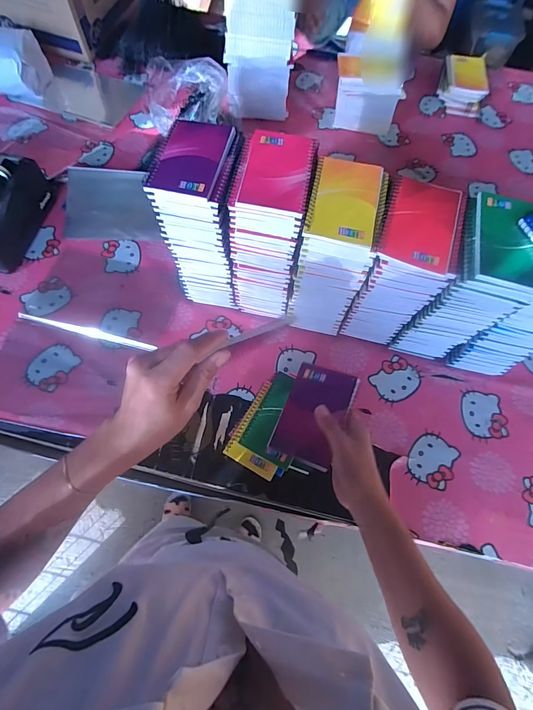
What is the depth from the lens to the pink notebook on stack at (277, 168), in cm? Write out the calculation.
Opposite edges: (284, 133), (270, 208)
True span across the view ≈ 9.5 cm
Span in pixels = √((284 − 270)² + (208 − 133)²) = 76 px
Focal length ≈ 360 px
Depth = focal length × true span ÷ span in pixels = 360 × 9.5 ÷ 76 = 45.0 cm
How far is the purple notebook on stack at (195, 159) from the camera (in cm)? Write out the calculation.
Opposite edges: (147, 194), (235, 130)
True span across the view ≈ 13.8 cm
Span in pixels = √((235 − 147)² + (194 − 130)²) = 109 px
Depth = focal length × true span ÷ span in pixels = 360 × 13.8 ÷ 109 = 45.6 cm
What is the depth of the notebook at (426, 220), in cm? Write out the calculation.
Opposite edges: (432, 184), (412, 265)
True span across the view ≈ 10.0 cm
Span in pixels = √((432 − 412)² + (265 − 184)²) = 83 px
Depth = focal length × true span ÷ span in pixels = 360 × 10.0 ÷ 83 = 43.4 cm
